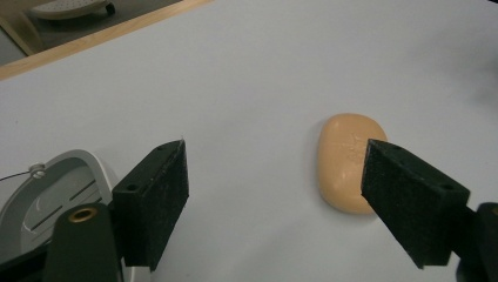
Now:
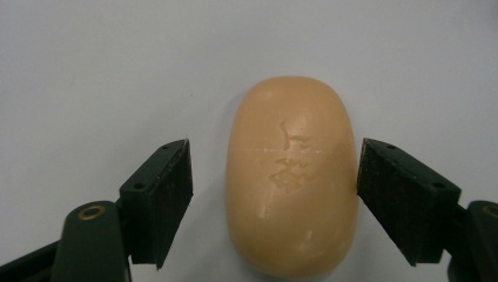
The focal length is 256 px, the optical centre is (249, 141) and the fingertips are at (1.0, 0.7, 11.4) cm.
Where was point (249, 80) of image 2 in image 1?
[325, 114]
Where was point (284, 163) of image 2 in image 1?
[353, 151]
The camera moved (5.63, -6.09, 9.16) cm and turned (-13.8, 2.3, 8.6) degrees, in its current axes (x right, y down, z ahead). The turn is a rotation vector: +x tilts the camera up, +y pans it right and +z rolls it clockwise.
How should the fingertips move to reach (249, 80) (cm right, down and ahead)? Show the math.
Same point in image 1: (325, 114)
Lens distortion: small
Without the rotation = (325, 114) rotated by (13.8, -2.3, -8.6) degrees = (308, 38)
Shift in x = 308 − 249 = 59 px
Pixels from centre = 308 − 249 = 59 px
Depth = (focal length × move right − pixels from centre × move ahead) / shift = (256 × 5.63 − 59 × 9.16) / 59 = (1441.28 − 540.44) / 59 = 900.84 / 59 = 15.3 cm
Right of the camera = (x − centre x) × depth / focal length = (249 − 249) × 15.3 / 256 = 0.0 cm
Down from the camera = (y − centre y) × depth / focal length = (80 − 141) × 15.3 / 256 = -3.6 cm
Offset = (right, down, depth) − fingertips = (0.0, -3.6, 15.3) − (1.0, 0.7, 11.4) = (-1.0, -4.3, 3.9) cm
Between the fingers? no
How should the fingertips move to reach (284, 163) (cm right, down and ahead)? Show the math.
Same point in image 1: (353, 151)
Lens distortion: small
Without the rotation = (353, 151) rotated by (13.8, -2.3, -8.6) degrees = (339, 74)
Shift in y = 74 − 163 = -89 px
Pixels from centre = 74 − 141 = -67 px
Depth = (focal length × move down − pixels from centre × move ahead) / shift = (256 × (-6.09) − (-67) × 9.16) / (-89) = (-1559.04 − (-613.72)) / (-89) = -945.32 / (-89) = 10.6 cm
Right of the camera = (x − centre x) × depth / focal length = (284 − 249) × 10.6 / 256 = 1.4 cm
Down from the camera = (y − centre y) × depth / focal length = (163 − 141) × 10.6 / 256 = 0.9 cm
Offset = (right, down, depth) − fingertips = (1.4, 0.9, 10.6) − (1.0, 0.7, 11.4) = (0.4, 0.2, -0.8) cm
Between the fingers? yes
